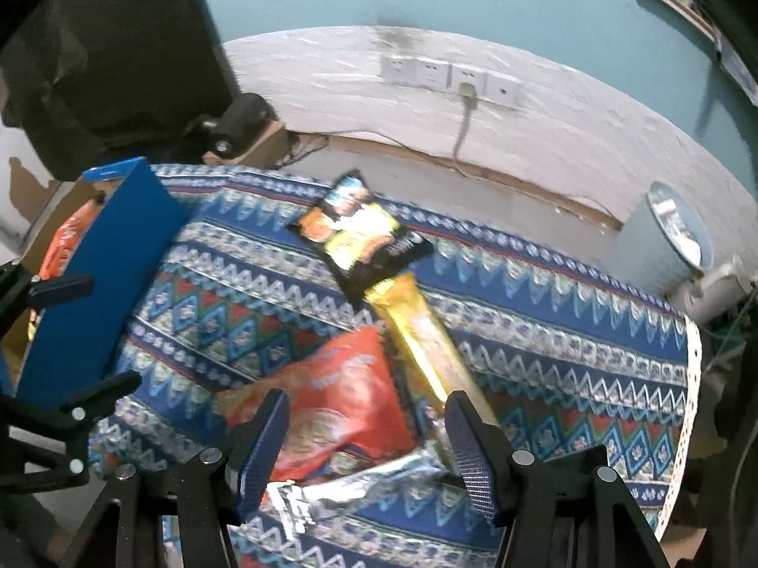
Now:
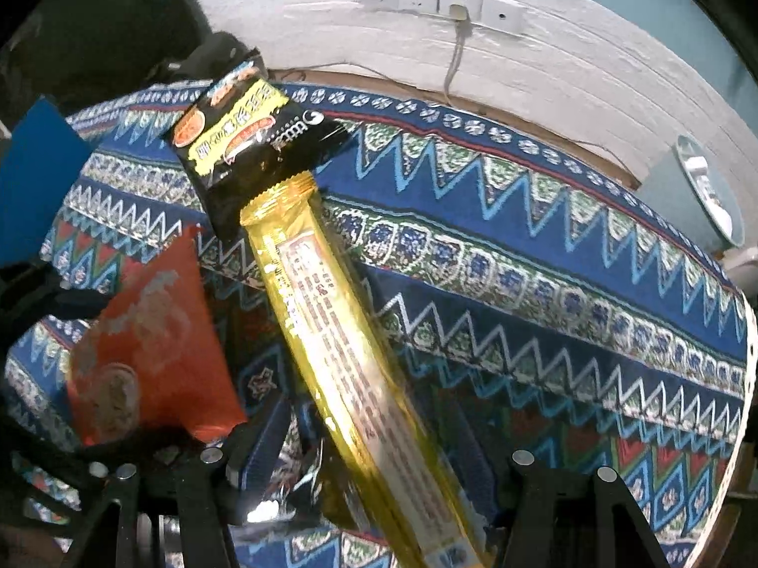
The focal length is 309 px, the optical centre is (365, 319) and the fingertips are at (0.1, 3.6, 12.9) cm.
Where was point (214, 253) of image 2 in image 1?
[345, 316]
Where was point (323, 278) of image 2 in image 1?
[439, 340]
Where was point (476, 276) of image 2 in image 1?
[505, 330]
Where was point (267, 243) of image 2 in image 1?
[401, 318]
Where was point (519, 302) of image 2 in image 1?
[528, 342]
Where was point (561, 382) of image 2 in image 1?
[554, 384]
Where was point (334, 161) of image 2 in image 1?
[420, 261]
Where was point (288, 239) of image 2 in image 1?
[414, 317]
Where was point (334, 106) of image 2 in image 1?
[419, 223]
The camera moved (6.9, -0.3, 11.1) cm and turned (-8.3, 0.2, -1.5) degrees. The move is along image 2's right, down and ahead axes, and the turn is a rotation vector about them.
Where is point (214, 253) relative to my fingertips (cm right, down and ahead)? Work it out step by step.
Same point in image 1: (345, 316)
Lens distortion: too large to triangulate
Depth by eye ≈ 15.7 cm
Right of the camera ≈ -8.6 cm
Down from the camera ≈ -3.8 cm
Offset = (right, down, depth) - fingertips = (-8.6, -3.8, 15.7) - (0.1, 3.6, 12.9) = (-8.7, -7.4, 2.8) cm
If I closed now, would that point be between the fingertips? no
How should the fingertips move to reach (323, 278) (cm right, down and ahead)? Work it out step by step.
Same point in image 1: (439, 340)
Lens distortion: small
With the camera's turn undone = (439, 340) rotated by (8.3, -0.2, 1.5) degrees = (438, 297)
Parallax in x = 438 - 323 = 115 px
Pixels from centre = 438 - 365 = 73 px
Depth = (focal length × move right - pixels from centre × move ahead) / parallax = (309 × 6.9 - 73 × 11.1) / 115 = (2132.1 - 810.3) / 115 = 1321.8 / 115 = 11.5 cm
Right of the camera = (x - centre x) × depth / focal length = (323 - 365) × 11.5 / 309 = -1.6 cm
Down from the camera = (y - centre y) × depth / focal length = (278 - 319) × 11.5 / 309 = -1.5 cm
Offset = (right, down, depth) - fingertips = (-1.6, -1.5, 11.5) - (0.1, 3.6, 12.9) = (-1.7, -5.1, -1.4) cm
If I closed now, would that point be between the fingertips? no
